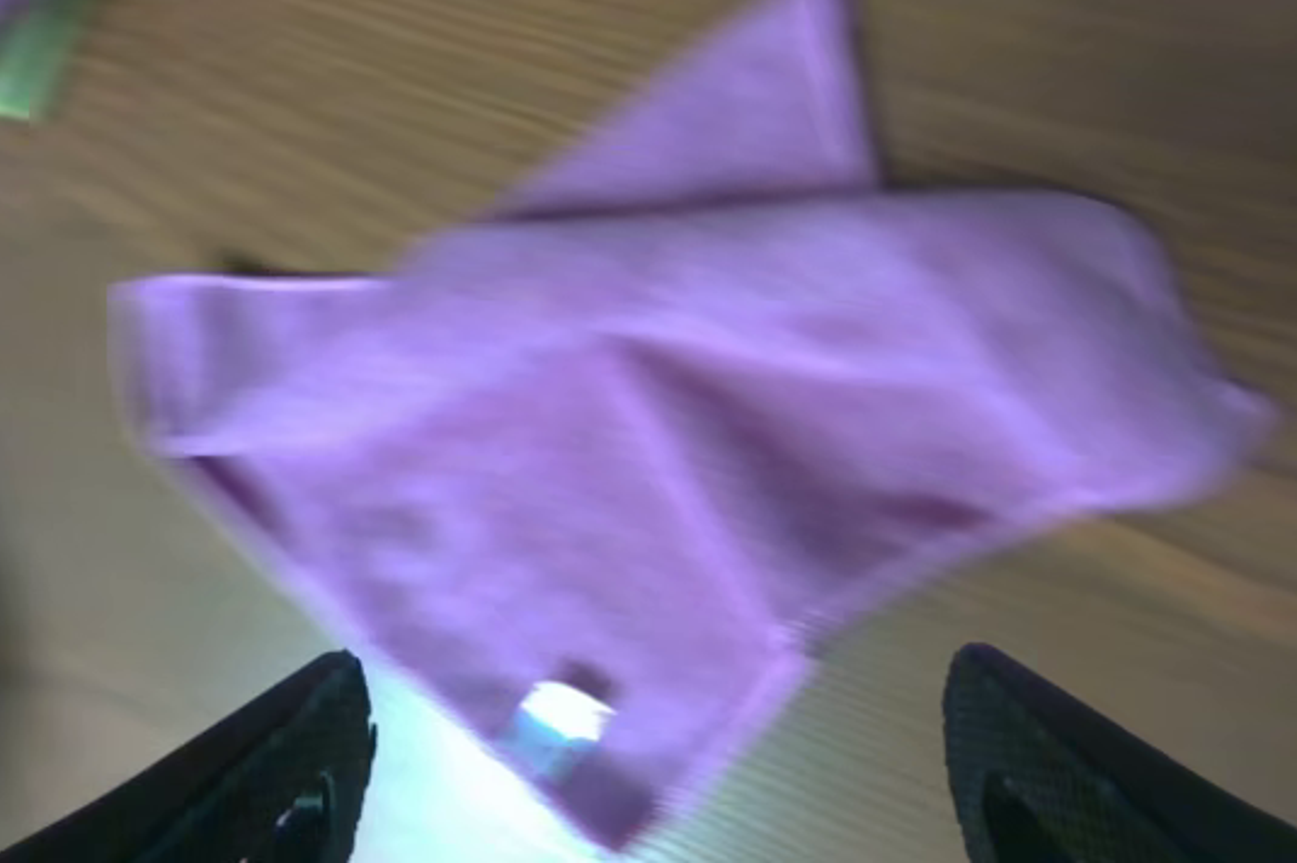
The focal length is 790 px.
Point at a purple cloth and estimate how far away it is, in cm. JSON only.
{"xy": [738, 381], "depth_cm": 25.3}
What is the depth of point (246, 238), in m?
0.295
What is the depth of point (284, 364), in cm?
29.3
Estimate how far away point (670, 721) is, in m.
0.261
